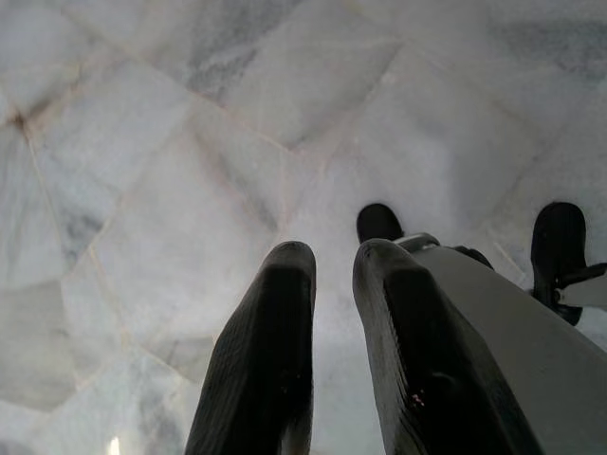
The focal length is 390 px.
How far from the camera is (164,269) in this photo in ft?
2.405

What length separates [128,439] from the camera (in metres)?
0.775

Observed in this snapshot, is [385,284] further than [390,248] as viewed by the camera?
No

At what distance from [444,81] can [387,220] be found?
0.247 metres

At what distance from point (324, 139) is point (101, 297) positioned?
0.532m

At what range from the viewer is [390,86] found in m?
0.647

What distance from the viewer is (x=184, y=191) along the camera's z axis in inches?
28.17

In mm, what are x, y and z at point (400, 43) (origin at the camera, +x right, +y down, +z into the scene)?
(158, -306, 642)

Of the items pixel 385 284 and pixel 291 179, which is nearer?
pixel 385 284

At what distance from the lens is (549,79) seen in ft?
2.006

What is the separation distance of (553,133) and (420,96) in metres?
0.218

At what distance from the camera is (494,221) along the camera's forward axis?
0.632 metres

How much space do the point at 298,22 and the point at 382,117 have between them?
222 millimetres

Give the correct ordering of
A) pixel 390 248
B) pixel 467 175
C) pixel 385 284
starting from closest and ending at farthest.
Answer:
pixel 385 284, pixel 390 248, pixel 467 175

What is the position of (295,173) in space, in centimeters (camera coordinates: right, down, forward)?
(-1.9, -9.1, 67.9)

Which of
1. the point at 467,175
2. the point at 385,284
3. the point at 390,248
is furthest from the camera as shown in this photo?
the point at 467,175

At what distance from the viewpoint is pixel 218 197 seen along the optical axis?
2.312ft

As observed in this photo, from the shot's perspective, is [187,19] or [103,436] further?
[103,436]

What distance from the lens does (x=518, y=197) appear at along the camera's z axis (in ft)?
2.050

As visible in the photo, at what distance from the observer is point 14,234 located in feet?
2.572

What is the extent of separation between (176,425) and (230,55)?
710 millimetres

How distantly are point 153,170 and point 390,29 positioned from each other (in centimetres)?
49.0

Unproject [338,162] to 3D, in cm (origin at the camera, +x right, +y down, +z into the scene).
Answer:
(5.5, -10.9, 66.6)
